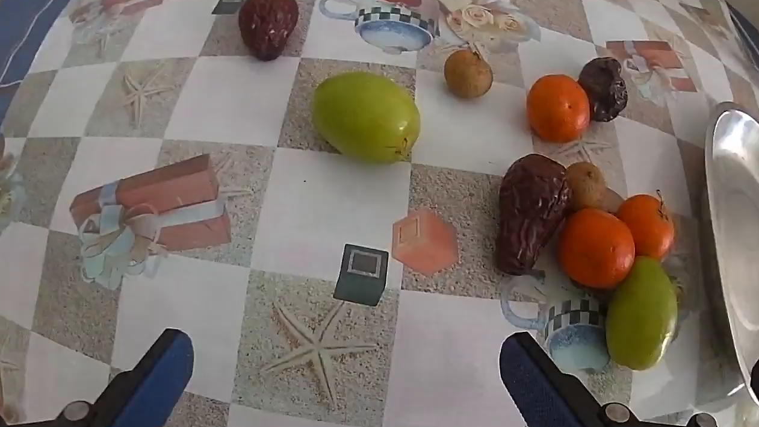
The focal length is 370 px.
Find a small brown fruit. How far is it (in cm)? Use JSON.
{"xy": [469, 75], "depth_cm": 17.0}
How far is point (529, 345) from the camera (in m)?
0.094
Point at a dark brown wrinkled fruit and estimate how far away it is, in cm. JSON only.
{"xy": [268, 15], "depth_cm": 17.8}
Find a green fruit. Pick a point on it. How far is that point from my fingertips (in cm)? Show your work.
Where the fingertips would meet: pixel (342, 319), depth: about 13.1 cm
Green fruit: pixel (365, 113), depth: about 14.8 cm
Forward = object depth - fingertip depth = 14.8 - 13.1 = 1.7 cm
Right of the fingertips: about 1.0 cm
Down from the fingertips: about -8.0 cm
Total distance = sqrt(forward^2 + right^2 + down^2) = sqrt(1.7^2 + 1.0^2 + (-8.0)^2) = 8.2 cm
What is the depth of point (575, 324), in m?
0.150
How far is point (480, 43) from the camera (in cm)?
20.0
